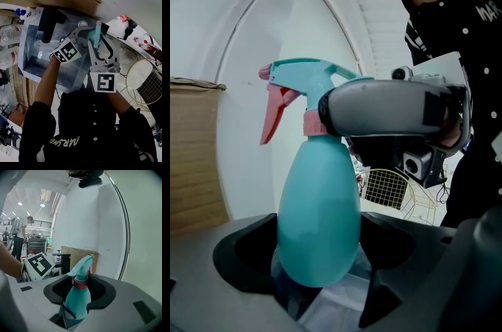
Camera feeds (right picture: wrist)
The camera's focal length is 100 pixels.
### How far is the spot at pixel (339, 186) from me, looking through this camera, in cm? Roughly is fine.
About 6 cm.

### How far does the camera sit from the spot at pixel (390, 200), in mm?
948 mm from the camera.

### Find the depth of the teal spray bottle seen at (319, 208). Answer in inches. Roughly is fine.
Looks like 2 in.

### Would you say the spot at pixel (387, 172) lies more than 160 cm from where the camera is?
No

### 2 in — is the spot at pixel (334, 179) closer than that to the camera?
No

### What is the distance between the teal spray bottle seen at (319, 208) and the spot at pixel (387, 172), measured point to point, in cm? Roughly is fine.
I'd say 106 cm.

